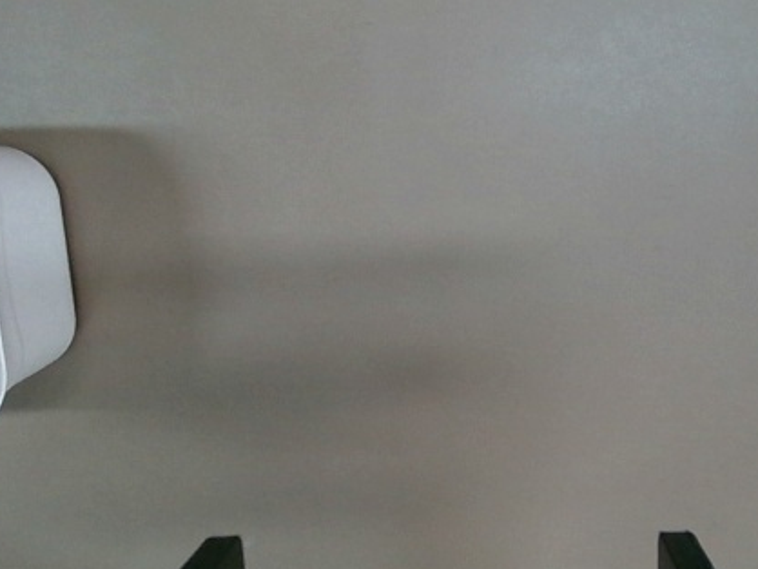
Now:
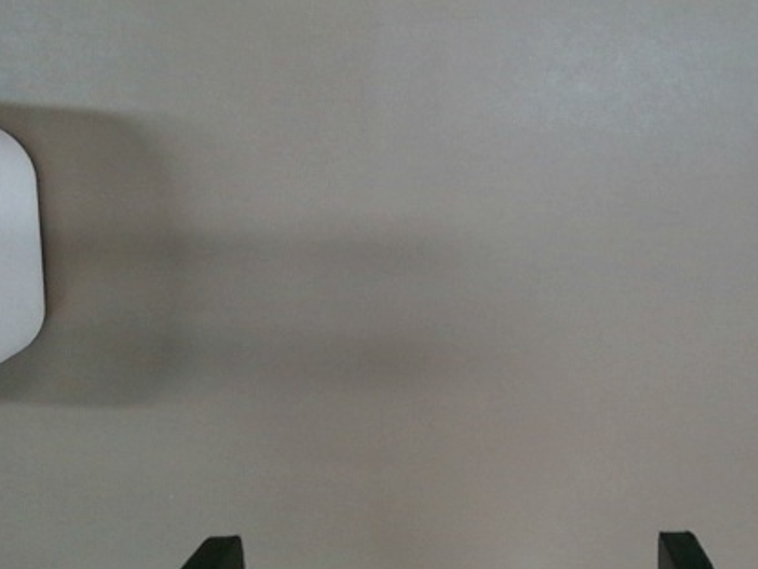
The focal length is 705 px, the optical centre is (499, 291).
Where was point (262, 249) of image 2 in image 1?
[273, 249]
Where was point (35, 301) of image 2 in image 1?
[66, 312]
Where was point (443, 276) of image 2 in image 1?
[448, 264]
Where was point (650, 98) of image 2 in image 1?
[638, 74]
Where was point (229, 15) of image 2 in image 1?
[226, 27]
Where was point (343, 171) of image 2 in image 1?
[344, 168]
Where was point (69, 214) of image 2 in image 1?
[92, 229]
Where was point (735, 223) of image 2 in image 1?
[734, 192]
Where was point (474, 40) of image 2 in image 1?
[460, 31]
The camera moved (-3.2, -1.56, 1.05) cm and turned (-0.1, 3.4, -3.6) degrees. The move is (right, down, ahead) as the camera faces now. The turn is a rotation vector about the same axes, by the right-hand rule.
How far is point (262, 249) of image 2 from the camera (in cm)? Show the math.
In image 1: (273, 249)
Lens distortion: small
Without the rotation = (273, 249) rotated by (0.1, -3.4, 3.6) degrees = (229, 231)
Shift in x = 229 - 262 = -33 px
Pixels from centre = 229 - 499 = -270 px
Depth = (focal length * move right - pixels from centre * move ahead) / shift = (705 * (-3.2) - (-270) * 1.05) / (-33) = (-2256 - (-283.5)) / (-33) = -1972.5 / (-33) = 59.8 cm
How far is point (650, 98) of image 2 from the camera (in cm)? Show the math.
In image 1: (638, 74)
Lens distortion: small
Without the rotation = (638, 74) rotated by (0.1, -3.4, 3.6) degrees = (608, 83)
Shift in x = 608 - 650 = -42 px
Pixels from centre = 608 - 499 = 109 px
Depth = (focal length * move right - pixels from centre * move ahead) / shift = (705 * (-3.2) - 109 * 1.05) / (-42) = (-2256 - 114.45) / (-42) = -2370.45 / (-42) = 56.4 cm
